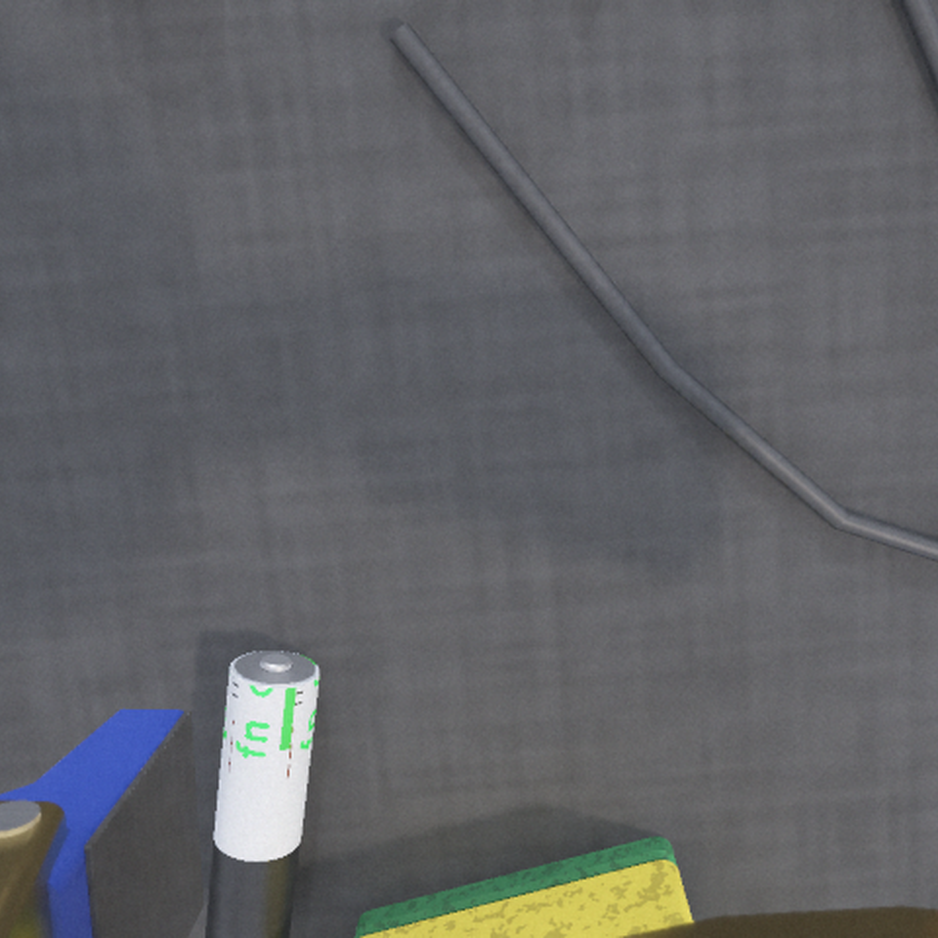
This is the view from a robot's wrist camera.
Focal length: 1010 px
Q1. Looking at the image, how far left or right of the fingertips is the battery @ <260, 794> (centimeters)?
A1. Left 5.6 centimeters

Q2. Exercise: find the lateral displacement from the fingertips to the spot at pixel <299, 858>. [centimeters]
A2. Left 5.4 centimeters

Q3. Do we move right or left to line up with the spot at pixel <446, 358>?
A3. Left

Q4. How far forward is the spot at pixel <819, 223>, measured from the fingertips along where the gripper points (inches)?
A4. Approximately 2.6 inches

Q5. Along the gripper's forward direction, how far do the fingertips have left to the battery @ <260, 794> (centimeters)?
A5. Approximately 4.8 centimeters

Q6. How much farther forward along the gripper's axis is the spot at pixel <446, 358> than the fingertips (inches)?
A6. Approximately 2.5 inches

